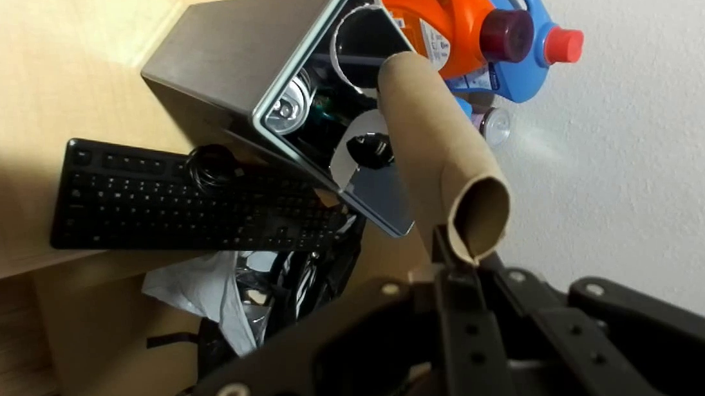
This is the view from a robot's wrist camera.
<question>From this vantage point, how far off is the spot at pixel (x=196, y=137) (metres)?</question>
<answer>Approximately 0.711 metres.</answer>
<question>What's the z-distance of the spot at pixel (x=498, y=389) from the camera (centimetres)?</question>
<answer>7.7 centimetres, roughly.</answer>
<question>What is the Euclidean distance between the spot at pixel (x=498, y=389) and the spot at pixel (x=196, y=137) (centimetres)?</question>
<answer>Straight line: 69.4 centimetres.</answer>
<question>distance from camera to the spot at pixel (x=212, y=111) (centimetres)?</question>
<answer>Depth: 47.5 centimetres.</answer>
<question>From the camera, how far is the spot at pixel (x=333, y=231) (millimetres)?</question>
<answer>Approximately 908 millimetres.</answer>
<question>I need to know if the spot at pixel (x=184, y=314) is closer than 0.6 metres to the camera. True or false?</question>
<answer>False.</answer>
